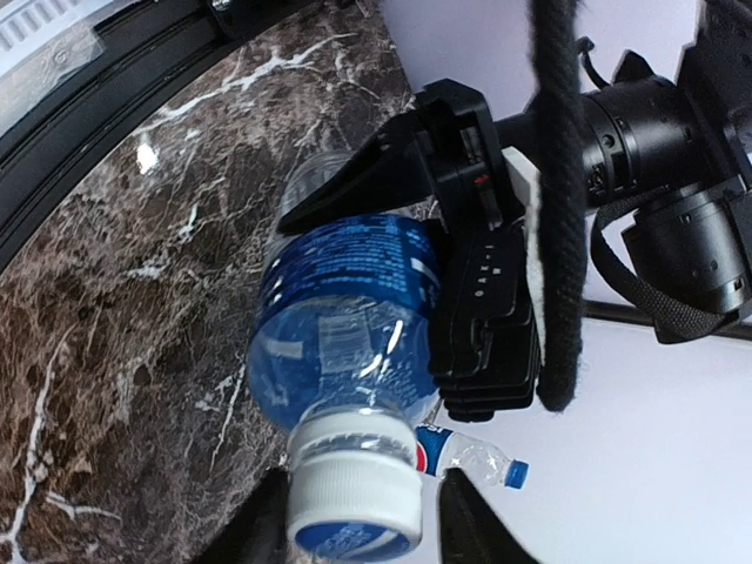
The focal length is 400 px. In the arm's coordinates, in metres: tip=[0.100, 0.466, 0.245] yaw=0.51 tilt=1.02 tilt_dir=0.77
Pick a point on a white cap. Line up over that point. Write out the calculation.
White cap: at (354, 504)
Where the gripper would land: (71, 322)
Offset right in the picture ≈ -0.019 m (measured in the arm's xy plane; from this camera angle, the point appears right of the landing spot)
Offset up in the picture ≈ 0.014 m (measured in the arm's xy plane; from this camera angle, the point appears below the landing spot)
Picture right, in the arm's axes = (cos(yaw), sin(yaw)) = (cos(0.51), sin(0.51)) = (0.873, 0.488)
Picture up, in the arm's axes = (-sin(yaw), cos(yaw)) = (-0.488, 0.873)
Move = offset right * picture right + offset up * picture up = -0.019 * (0.873, 0.488) + 0.014 * (-0.488, 0.873) = (-0.023, 0.003) m
Target = tip + move = (0.100, 0.466) + (-0.023, 0.003) = (0.077, 0.469) m
Length of the move = sqrt((-0.023)^2 + 0.003^2) = 0.023 m
Lined up already (within 0.02 m)? 0.023 >= 0.02, so no
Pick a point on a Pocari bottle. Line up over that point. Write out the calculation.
Pocari bottle: at (337, 353)
Where the gripper would land: (71, 322)
Offset right in the picture ≈ 0.012 m
Offset up in the picture ≈ 0.030 m (measured in the arm's xy plane; from this camera angle, the point appears below the landing spot)
Picture right, in the arm's axes = (cos(yaw), sin(yaw)) = (cos(0.51), sin(0.51)) = (0.873, 0.488)
Picture up, in the arm's axes = (-sin(yaw), cos(yaw)) = (-0.488, 0.873)
Move = offset right * picture right + offset up * picture up = 0.012 * (0.873, 0.488) + 0.030 * (-0.488, 0.873) = (-0.004, 0.032) m
Target = tip + move = (0.100, 0.466) + (-0.004, 0.032) = (0.096, 0.498) m
Length of the move = sqrt((-0.004)^2 + 0.032^2) = 0.032 m
Lined up already (within 0.02 m)? 0.032 >= 0.02, so no
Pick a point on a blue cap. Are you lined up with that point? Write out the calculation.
Blue cap: at (518, 469)
Where the gripper would land: (71, 322)
Offset right in the picture ≈ 0.282 m
Offset up in the picture ≈ -0.199 m
Picture right, in the arm's axes = (cos(yaw), sin(yaw)) = (cos(0.51), sin(0.51)) = (0.873, 0.488)
Picture up, in the arm's axes = (-sin(yaw), cos(yaw)) = (-0.488, 0.873)
Move = offset right * picture right + offset up * picture up = 0.282 * (0.873, 0.488) + (-0.199) * (-0.488, 0.873) = (0.343, -0.036) m
Target = tip + move = (0.100, 0.466) + (0.343, -0.036) = (0.443, 0.430) m
Length of the move = sqrt(0.343^2 + (-0.036)^2) = 0.345 m
Lined up (within 0.02 m)? 0.345 >= 0.02, so no
